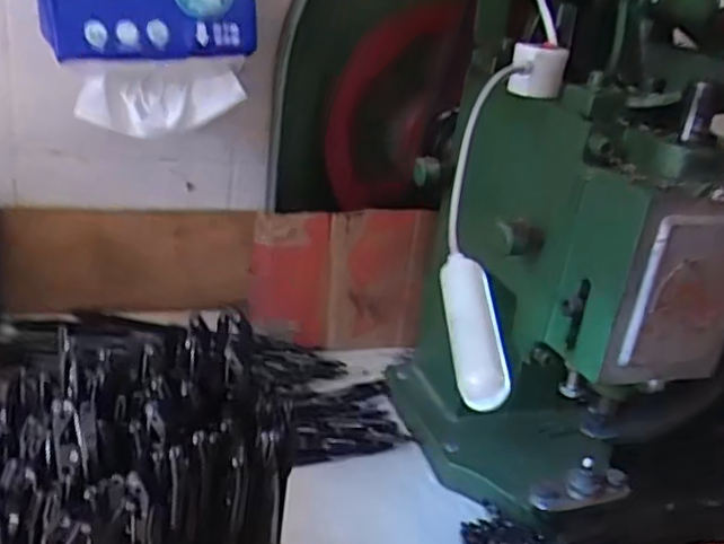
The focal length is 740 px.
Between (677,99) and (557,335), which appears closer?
(677,99)

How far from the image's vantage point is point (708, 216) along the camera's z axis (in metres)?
0.415

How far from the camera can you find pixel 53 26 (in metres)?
0.580

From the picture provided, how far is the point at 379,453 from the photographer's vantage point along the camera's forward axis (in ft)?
1.949

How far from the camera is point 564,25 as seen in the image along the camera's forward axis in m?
0.594

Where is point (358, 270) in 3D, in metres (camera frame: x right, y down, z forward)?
(-0.004, -0.002, 0.706)

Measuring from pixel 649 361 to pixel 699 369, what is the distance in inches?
1.62

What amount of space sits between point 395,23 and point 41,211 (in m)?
0.369

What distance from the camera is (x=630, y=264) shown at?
417 millimetres

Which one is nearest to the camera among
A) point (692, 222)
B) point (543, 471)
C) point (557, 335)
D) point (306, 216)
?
point (692, 222)

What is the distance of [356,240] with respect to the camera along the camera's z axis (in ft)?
2.271

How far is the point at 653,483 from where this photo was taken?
580 mm

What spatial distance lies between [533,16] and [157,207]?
406 mm

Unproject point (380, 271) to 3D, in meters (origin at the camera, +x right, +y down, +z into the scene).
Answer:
(0.018, -0.001, 0.714)

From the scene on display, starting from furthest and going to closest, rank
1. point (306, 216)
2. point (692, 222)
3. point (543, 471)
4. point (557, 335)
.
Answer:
point (306, 216) → point (543, 471) → point (557, 335) → point (692, 222)

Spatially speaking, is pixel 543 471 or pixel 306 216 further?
pixel 306 216

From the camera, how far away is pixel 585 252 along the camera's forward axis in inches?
17.48

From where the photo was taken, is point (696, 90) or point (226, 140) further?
point (226, 140)

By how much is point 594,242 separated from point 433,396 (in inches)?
9.82

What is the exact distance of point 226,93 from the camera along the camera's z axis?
2.083 ft

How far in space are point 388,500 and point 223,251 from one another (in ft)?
1.057

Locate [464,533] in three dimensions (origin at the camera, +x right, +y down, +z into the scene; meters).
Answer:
(0.071, 0.181, 0.516)

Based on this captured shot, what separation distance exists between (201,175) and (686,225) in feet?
1.602
